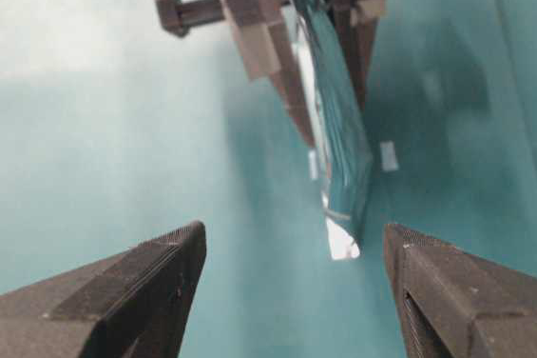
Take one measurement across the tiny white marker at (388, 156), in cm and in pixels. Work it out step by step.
Physical size ≈ 2.0 cm
Edges: (386, 141), (391, 172)
Apparent size = √((391 - 386)² + (172 - 141)²) = 31 px
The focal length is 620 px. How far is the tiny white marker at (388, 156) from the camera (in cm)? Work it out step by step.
Depth = focal length × physical size / apparent size = 620 × 2.0 / 31 = 40.0 cm
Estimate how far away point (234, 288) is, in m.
0.374
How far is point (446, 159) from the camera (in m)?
0.381
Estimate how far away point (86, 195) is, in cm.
39.7
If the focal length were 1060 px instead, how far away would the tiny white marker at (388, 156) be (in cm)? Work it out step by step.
Depth = focal length × physical size / apparent size = 1060 × 2.0 / 31 = 68.4 cm
